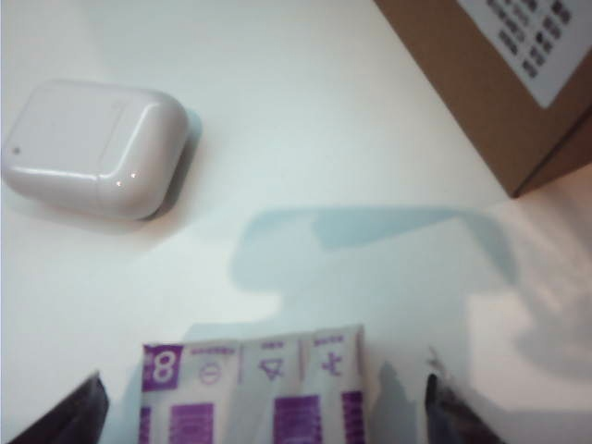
Q1. What's the distance from my viewpoint to the surface at [114, 198] (mm)? Roughly is fine. Return JSON.
A1. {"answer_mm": 122}

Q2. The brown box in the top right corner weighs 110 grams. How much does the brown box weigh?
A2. The brown box weighs 110 grams.

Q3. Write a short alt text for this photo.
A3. A white earbud case, a purple and white package and part of a brown box sit on a pale table.

Q4. How far does the surface at [117, 21] lie from the point of view of this shot (mm)? Roughly is fine. Return JSON.
A4. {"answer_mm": 170}

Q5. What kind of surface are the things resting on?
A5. They are resting on a smooth, plain white surface.

Q6. distance camera the surface at [453, 93]
Give it in mm. Roughly is fine. Return JSON.
A6. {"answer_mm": 134}

Q7. is the small white case at [92, 148] further away than 53 mm from cam
Return JSON.
A7. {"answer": true}

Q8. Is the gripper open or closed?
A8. It looks open.

